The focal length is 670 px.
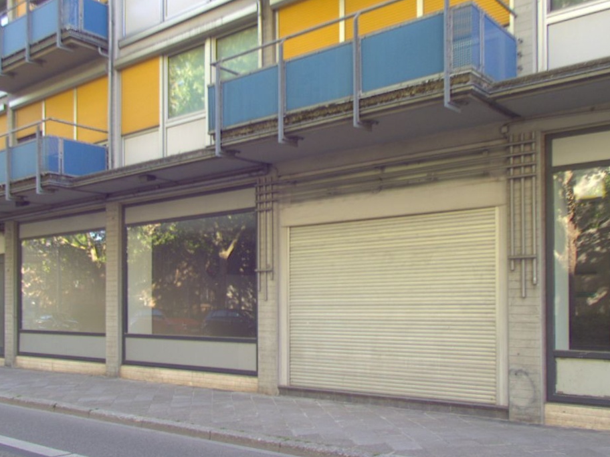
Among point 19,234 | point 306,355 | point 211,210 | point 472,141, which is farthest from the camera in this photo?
point 19,234

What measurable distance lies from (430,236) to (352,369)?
2.15 m

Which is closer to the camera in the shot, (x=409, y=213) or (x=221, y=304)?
(x=409, y=213)

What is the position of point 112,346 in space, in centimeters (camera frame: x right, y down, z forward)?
(-380, 225, 1272)

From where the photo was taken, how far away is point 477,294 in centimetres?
856

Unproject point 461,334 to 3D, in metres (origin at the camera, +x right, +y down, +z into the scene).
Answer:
(1.99, 1.33, 8.66)

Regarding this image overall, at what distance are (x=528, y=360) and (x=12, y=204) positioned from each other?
1075cm

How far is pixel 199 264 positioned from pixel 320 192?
10.9 m

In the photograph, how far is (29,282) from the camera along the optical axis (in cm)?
1543

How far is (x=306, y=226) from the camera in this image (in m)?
10.2

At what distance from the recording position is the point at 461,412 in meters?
8.48

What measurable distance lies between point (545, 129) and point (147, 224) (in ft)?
23.9

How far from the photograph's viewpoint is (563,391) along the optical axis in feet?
25.8

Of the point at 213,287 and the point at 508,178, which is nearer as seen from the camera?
the point at 508,178

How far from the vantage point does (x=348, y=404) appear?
9430mm

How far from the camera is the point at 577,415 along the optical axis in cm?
774

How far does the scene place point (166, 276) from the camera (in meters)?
19.0

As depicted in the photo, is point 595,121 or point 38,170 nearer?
point 595,121

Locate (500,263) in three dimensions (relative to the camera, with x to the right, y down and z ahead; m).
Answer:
(2.39, 0.44, 8.44)

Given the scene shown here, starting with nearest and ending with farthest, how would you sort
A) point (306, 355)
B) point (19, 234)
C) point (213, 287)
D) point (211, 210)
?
point (306, 355) → point (211, 210) → point (19, 234) → point (213, 287)

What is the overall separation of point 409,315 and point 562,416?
2.24m

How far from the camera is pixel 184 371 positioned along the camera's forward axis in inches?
456

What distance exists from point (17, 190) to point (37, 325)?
427cm
